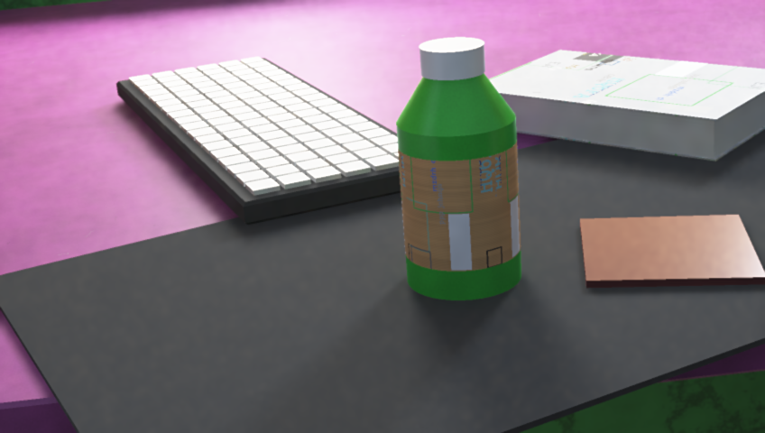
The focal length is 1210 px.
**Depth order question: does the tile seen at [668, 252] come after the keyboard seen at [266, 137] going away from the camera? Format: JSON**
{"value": false}

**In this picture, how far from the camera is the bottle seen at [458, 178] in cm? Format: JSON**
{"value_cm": 54.9}

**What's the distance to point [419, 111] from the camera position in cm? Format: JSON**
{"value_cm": 55.3}

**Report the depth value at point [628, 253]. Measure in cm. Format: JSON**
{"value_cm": 59.8}

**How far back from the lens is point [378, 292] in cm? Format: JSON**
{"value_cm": 58.6}

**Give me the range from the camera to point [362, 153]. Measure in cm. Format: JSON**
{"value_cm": 74.4}

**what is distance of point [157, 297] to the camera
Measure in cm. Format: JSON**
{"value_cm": 60.0}

